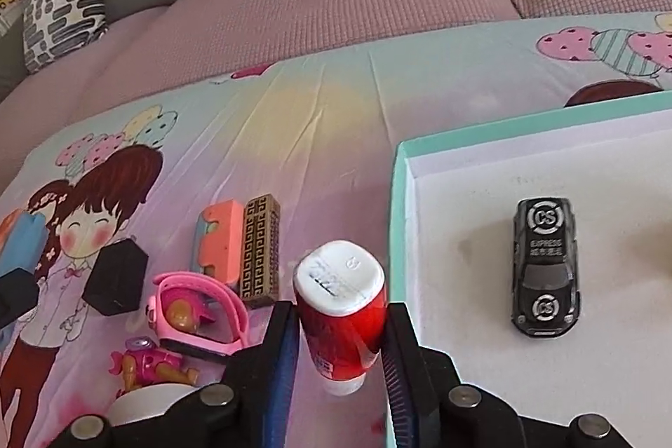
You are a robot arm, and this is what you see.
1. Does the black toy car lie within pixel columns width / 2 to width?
Yes.
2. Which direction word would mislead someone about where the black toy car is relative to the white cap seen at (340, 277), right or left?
Left.
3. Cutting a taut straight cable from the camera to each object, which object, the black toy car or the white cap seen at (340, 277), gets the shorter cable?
The white cap.
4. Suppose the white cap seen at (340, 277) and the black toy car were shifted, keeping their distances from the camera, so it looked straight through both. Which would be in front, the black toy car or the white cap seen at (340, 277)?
The white cap.
